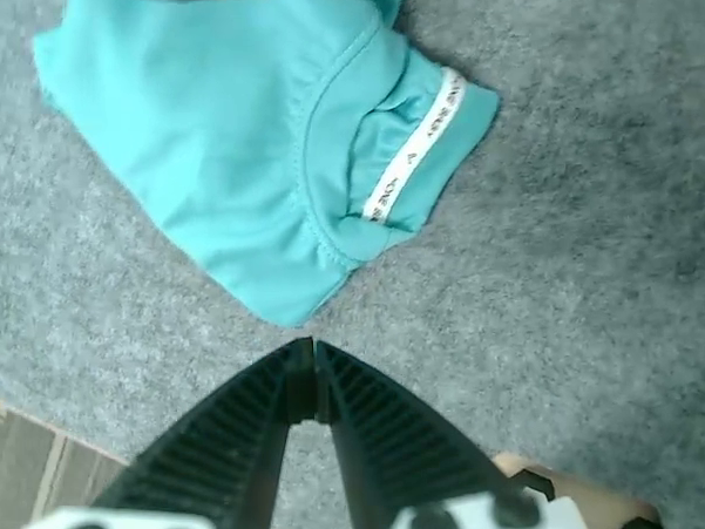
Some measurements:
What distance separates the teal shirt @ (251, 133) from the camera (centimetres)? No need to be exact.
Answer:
21 cm
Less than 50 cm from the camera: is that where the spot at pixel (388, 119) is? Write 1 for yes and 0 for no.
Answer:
1
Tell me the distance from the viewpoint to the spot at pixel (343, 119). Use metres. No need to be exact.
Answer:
0.21 m
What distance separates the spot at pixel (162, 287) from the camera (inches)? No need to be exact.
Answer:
10 in
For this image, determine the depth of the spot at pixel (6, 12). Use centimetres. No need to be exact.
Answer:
25 cm
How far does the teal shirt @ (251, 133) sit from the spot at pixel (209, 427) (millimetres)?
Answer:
139 mm
